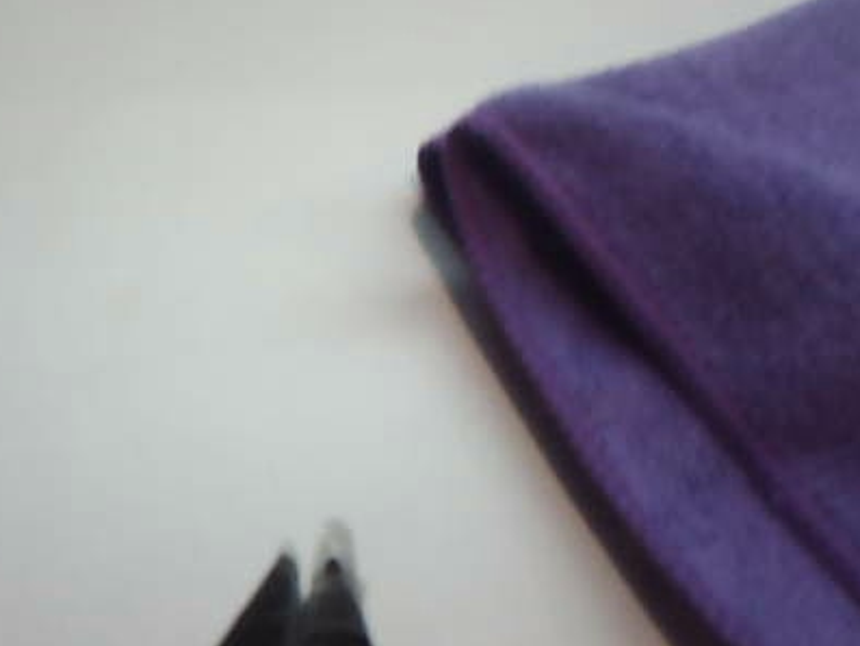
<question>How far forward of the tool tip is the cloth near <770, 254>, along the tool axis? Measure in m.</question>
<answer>0.075 m.</answer>
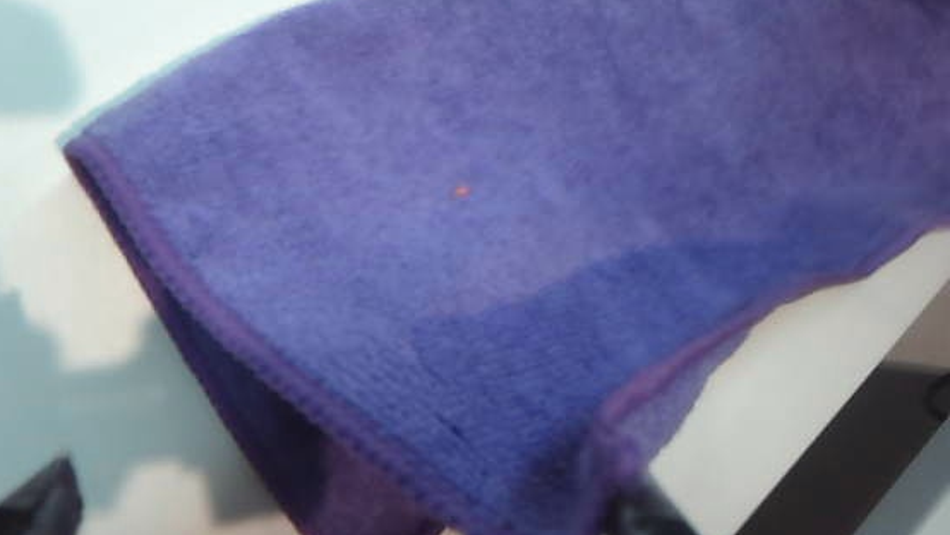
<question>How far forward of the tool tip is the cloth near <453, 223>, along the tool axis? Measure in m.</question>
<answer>0.111 m.</answer>
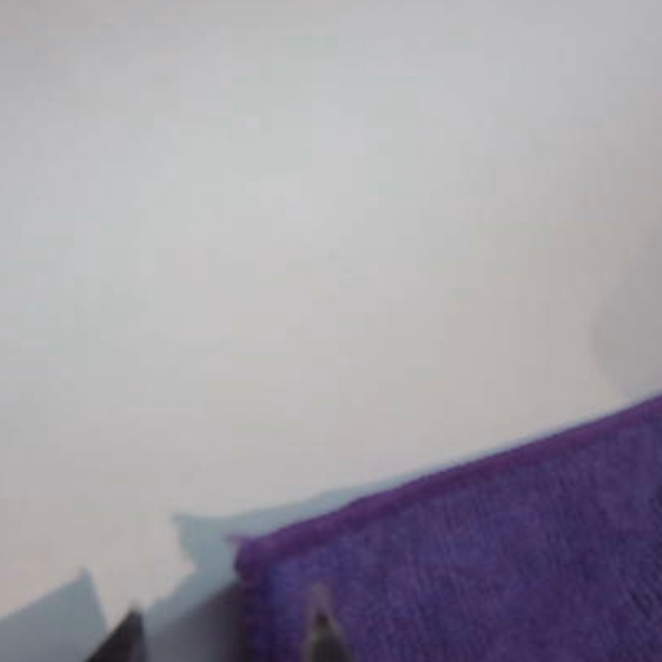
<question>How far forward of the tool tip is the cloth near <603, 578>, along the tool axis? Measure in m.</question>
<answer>0.052 m.</answer>
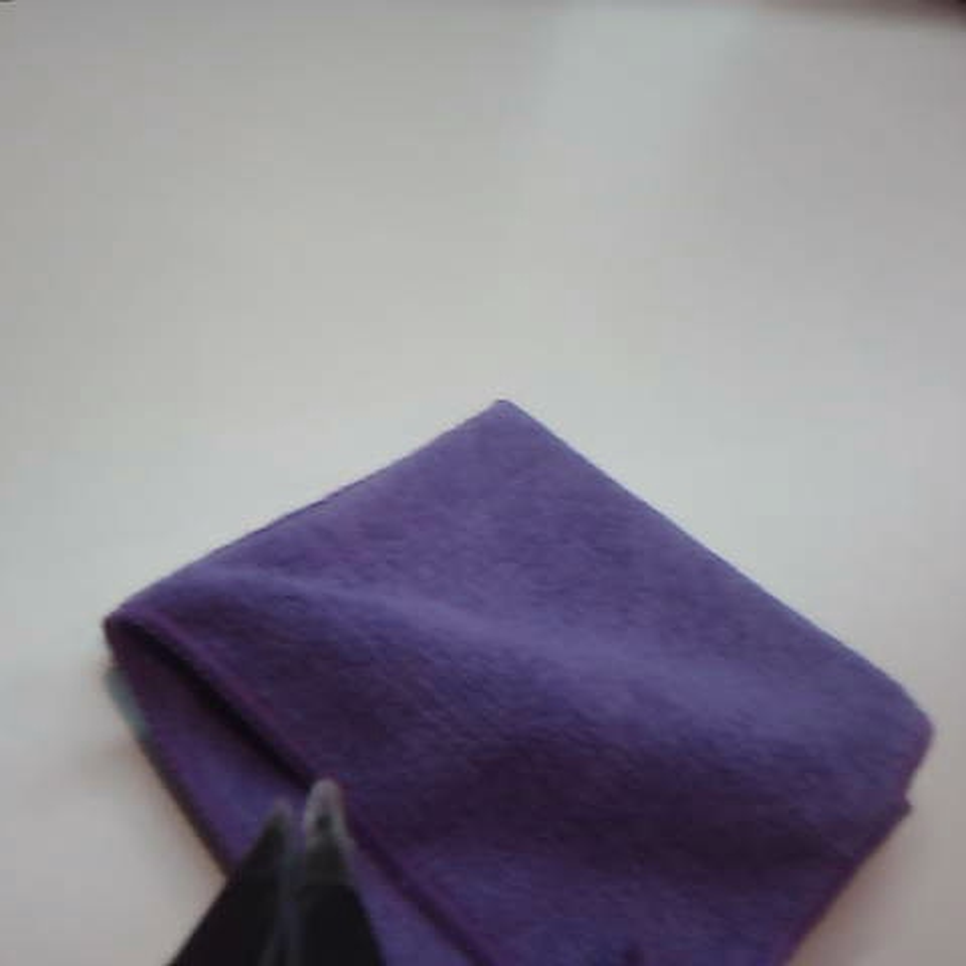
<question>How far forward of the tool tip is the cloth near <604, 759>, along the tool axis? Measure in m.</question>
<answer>0.078 m.</answer>
